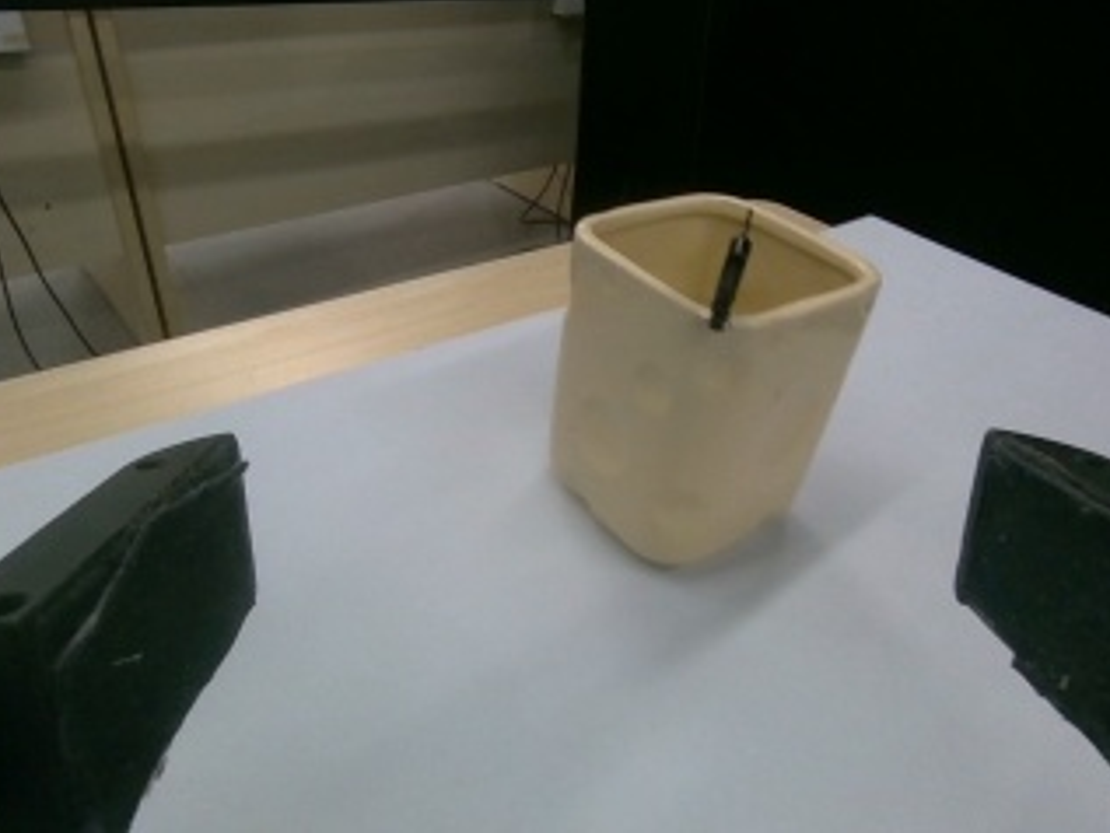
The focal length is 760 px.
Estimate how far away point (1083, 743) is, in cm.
23.6
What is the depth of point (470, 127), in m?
1.634
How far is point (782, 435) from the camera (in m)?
0.254
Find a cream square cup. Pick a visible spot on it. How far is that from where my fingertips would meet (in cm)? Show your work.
Where the fingertips would meet: pixel (591, 463), depth ≈ 11.4 cm
Cream square cup: pixel (691, 404), depth ≈ 22.9 cm
Ahead = object depth − fingertip depth = 22.9 − 11.4 = 11.5 cm
Right of the fingertips ≈ 4.0 cm
Down from the fingertips ≈ -1.0 cm
Distance = √(ahead² + right² + down²) = √(11.5² + 4.0² + (-1.0)²) = 12.2 cm
